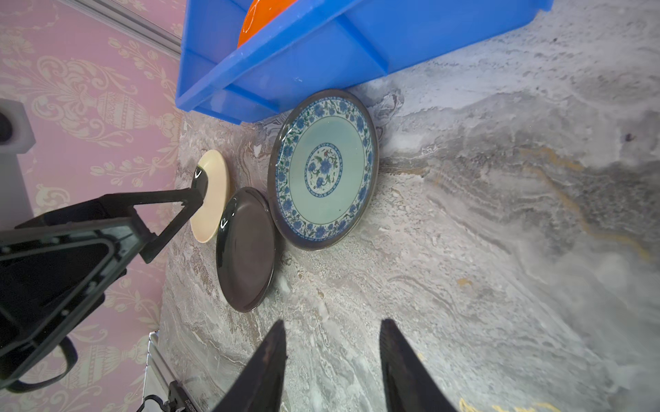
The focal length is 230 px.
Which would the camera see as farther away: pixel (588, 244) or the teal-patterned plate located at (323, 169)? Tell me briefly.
The teal-patterned plate located at (323, 169), by depth.
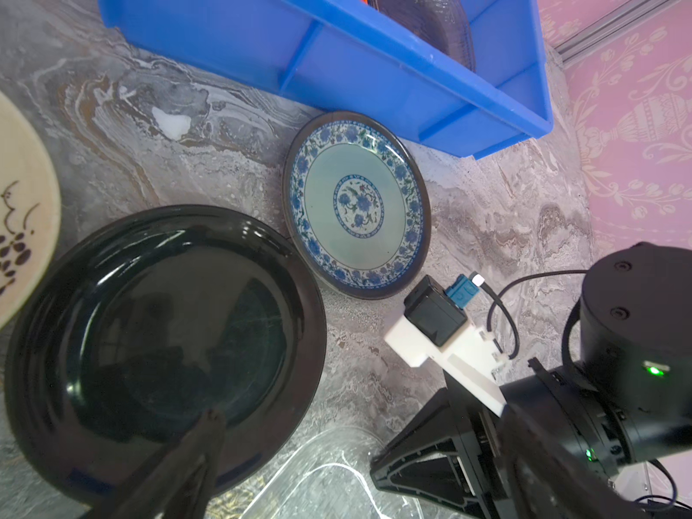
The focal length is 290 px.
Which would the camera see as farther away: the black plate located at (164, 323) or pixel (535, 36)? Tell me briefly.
Pixel (535, 36), by depth.
